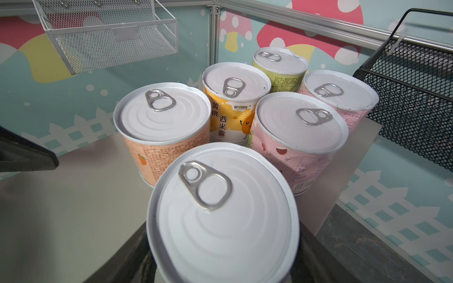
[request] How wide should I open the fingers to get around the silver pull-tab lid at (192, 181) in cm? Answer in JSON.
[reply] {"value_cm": 2.0}
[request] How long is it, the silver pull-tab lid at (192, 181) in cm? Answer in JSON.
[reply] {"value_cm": 3.1}
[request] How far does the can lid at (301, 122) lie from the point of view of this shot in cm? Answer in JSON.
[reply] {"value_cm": 13.4}
